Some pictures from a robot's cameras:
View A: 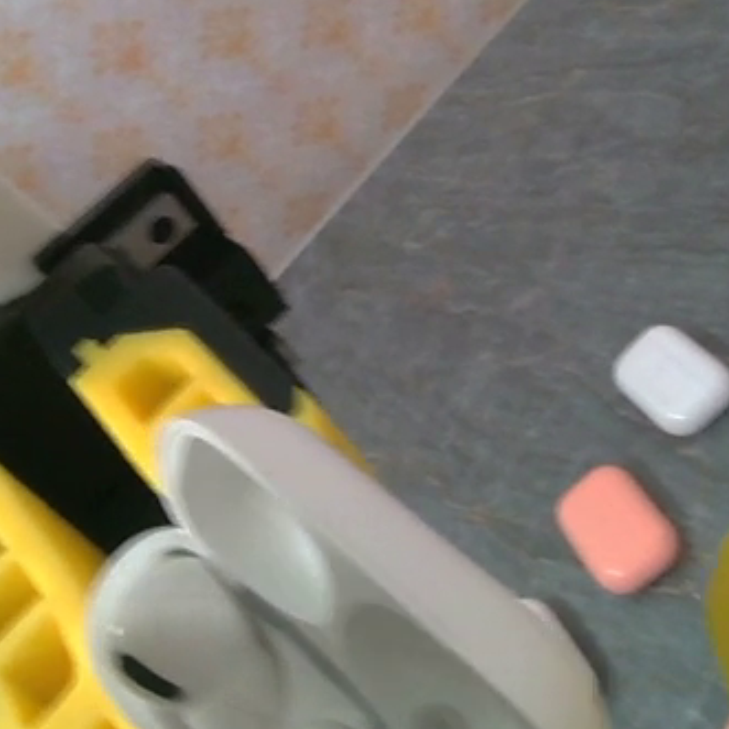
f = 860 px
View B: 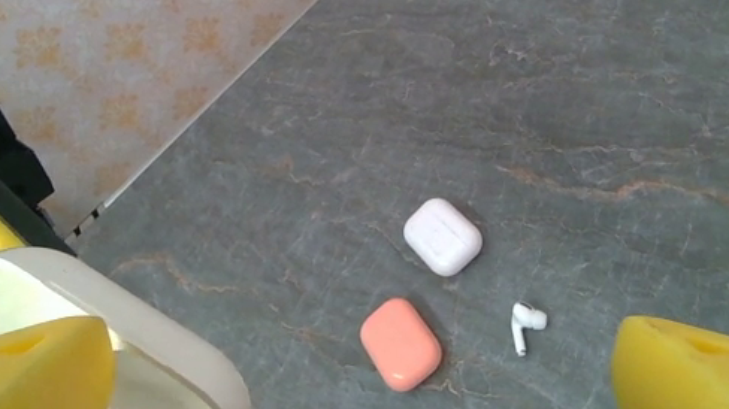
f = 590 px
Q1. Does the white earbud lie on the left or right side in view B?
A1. Right.

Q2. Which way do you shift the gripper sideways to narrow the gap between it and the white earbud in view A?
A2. Left.

